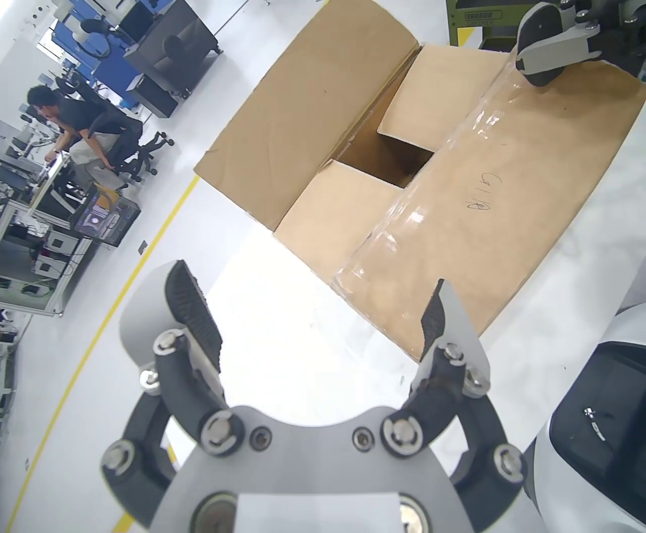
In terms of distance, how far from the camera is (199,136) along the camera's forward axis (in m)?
2.325

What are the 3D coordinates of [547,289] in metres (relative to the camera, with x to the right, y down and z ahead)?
(0.287, 0.025, 0.280)

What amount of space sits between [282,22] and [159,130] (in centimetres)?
195.3

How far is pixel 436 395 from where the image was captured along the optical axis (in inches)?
2.79

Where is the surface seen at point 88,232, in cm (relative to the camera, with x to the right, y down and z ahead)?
(-220.4, -36.2, 222.9)

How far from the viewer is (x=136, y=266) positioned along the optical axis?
83.02 inches

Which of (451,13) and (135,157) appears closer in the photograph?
(451,13)

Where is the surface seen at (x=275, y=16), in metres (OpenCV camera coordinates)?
(-0.421, -2.739, 2.430)

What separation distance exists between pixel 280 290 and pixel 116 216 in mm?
2745

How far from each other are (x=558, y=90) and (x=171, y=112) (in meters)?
3.887

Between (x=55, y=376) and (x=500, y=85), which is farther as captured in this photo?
(x=55, y=376)

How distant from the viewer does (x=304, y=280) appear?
18.16 inches

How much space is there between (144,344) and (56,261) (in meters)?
3.646

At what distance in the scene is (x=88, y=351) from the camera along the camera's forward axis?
208.3 cm

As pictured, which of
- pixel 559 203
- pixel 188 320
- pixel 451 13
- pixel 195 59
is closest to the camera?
pixel 188 320

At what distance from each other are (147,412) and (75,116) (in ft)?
10.575

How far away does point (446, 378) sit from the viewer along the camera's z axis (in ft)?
0.249

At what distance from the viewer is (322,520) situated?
44 millimetres

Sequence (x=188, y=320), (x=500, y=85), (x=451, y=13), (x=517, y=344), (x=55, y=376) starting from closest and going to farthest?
(x=188, y=320)
(x=500, y=85)
(x=517, y=344)
(x=451, y=13)
(x=55, y=376)

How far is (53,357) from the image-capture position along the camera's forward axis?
2465mm

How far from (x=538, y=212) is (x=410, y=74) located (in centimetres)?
22.9

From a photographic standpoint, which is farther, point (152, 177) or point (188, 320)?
point (152, 177)

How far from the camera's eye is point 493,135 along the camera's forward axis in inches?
7.85
